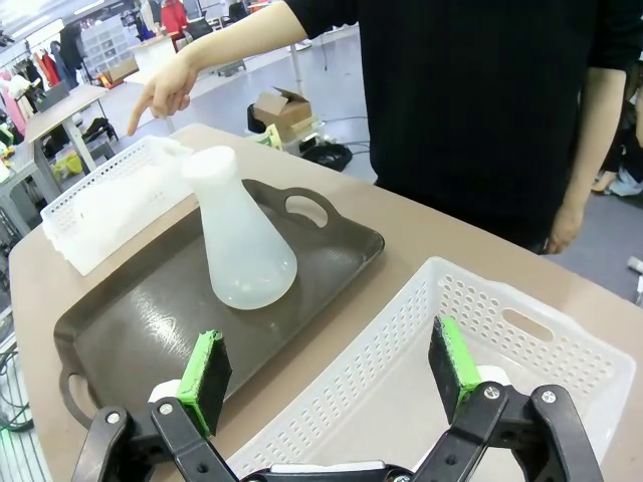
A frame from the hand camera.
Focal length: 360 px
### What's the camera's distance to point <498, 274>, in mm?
around 384 mm

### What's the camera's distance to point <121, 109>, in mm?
around 4375 mm

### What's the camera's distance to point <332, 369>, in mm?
around 261 mm

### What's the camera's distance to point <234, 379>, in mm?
around 346 mm

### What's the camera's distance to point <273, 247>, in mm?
around 383 mm

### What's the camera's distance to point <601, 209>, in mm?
around 1601 mm

